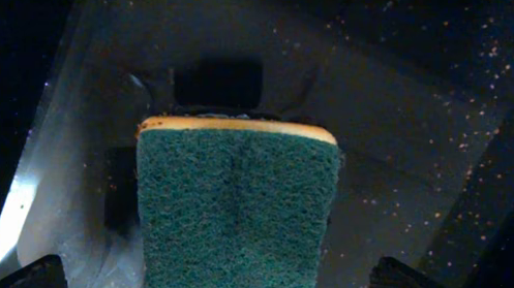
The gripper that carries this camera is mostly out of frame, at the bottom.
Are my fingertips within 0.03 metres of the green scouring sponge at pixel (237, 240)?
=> yes
